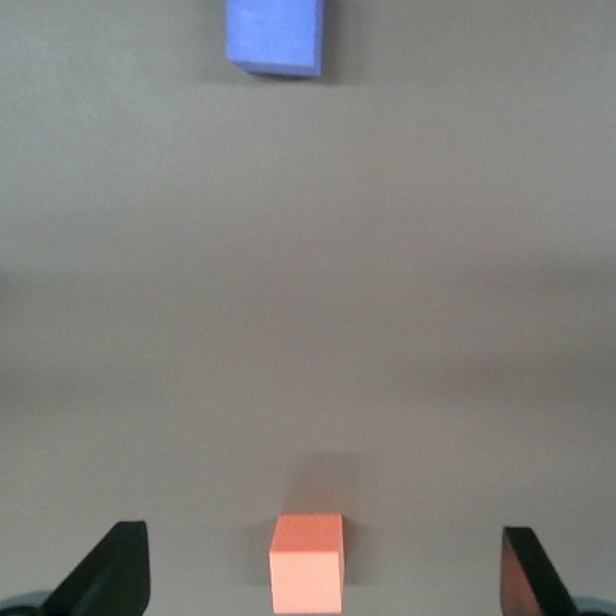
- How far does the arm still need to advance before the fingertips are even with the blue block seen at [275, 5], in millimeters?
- 265 mm.
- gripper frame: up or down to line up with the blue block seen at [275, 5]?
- Up.
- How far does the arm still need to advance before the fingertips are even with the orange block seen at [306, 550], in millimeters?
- 340 mm.
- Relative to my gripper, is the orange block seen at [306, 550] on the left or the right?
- Left.
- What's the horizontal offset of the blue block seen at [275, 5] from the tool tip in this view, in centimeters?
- Left: 5.0 cm.
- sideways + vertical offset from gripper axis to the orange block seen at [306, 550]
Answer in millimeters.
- Left: 42 mm, then down: 183 mm.
